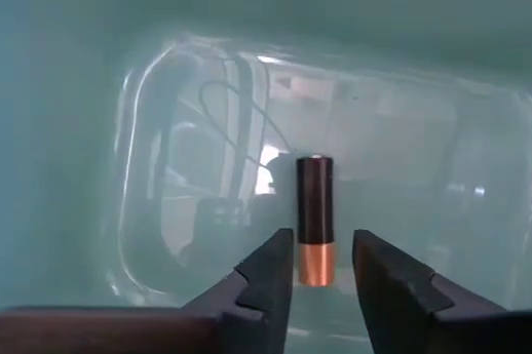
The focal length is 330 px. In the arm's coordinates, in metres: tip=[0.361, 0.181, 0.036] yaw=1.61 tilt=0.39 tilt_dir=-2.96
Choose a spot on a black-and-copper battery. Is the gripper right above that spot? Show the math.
Black-and-copper battery: at (314, 209)
Going straight down, the gripper lands at: (325, 242)
Gap right in the picture: about -0.004 m
Gap up in the picture: about 0.012 m
Picture right, in the arm's axes = (cos(yaw), sin(yaw)) = (cos(1.61), sin(1.61)) = (-0.039, 0.999)
Picture up, in the arm's axes = (-sin(yaw), cos(yaw)) = (-0.999, -0.039)
Move = gap right * picture right + gap up * picture up = -0.004 * (-0.039, 0.999) + 0.012 * (-0.999, -0.039) = (-0.012, -0.004) m
New position = tip + move = (0.361, 0.181) + (-0.012, -0.004) = (0.349, 0.177) m
Distance to move = sqrt((-0.012)^2 + (-0.004)^2) = 0.013 m
Lined up (within 0.02 m)? 0.013 < 0.02, so yes
